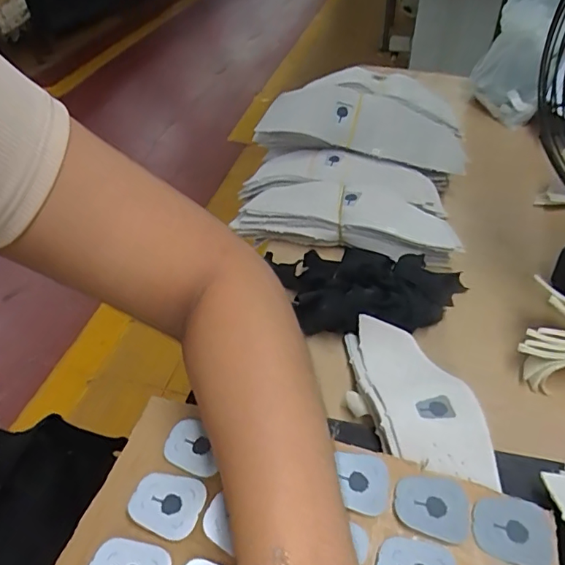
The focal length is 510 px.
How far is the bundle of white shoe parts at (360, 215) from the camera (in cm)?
51.6
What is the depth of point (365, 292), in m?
0.41
